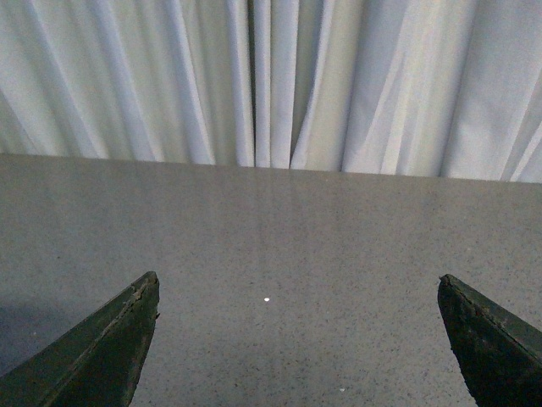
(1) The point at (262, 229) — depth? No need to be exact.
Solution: Somewhere near 52 centimetres.
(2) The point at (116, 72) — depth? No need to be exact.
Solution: Somewhere near 65 centimetres.
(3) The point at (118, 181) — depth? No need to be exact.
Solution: Somewhere near 68 centimetres.
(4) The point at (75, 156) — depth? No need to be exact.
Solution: Somewhere near 79 centimetres.
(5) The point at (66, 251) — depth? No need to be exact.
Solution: Somewhere near 49 centimetres.
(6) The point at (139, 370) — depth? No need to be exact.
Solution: Somewhere near 9 centimetres.
